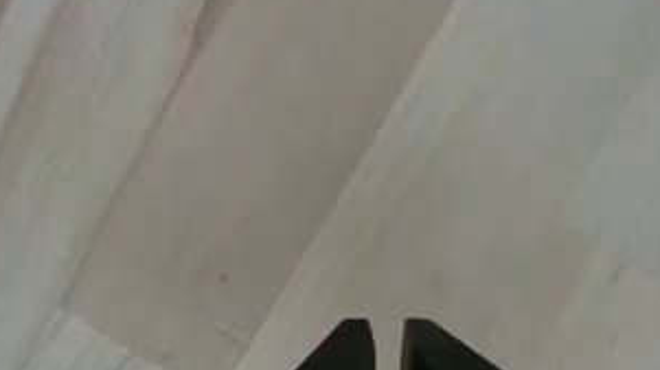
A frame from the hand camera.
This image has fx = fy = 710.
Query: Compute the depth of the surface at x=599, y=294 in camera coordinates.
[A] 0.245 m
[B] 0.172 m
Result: [B] 0.172 m
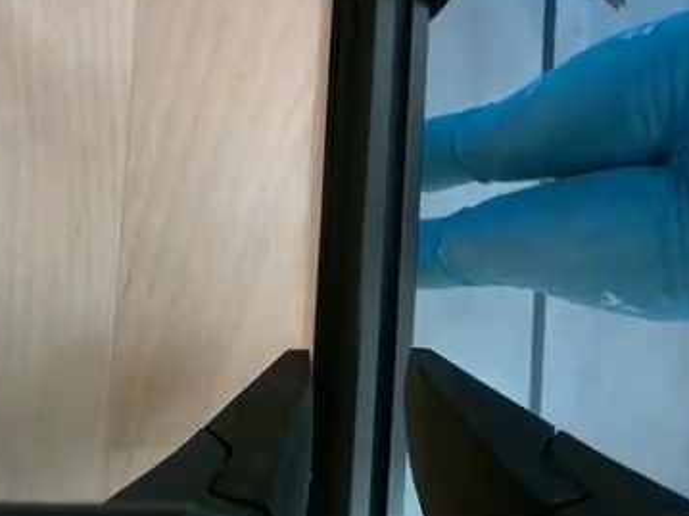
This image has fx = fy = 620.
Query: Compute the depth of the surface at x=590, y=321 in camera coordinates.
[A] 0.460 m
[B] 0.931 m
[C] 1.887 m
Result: [C] 1.887 m
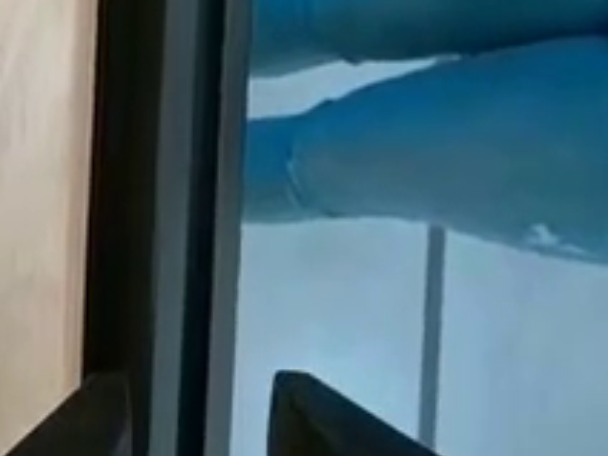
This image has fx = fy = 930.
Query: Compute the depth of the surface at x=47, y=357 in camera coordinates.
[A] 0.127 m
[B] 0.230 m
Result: [A] 0.127 m
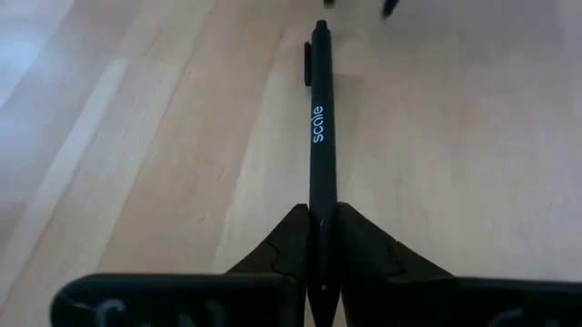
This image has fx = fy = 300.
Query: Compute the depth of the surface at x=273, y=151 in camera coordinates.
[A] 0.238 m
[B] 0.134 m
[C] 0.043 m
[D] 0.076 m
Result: [B] 0.134 m
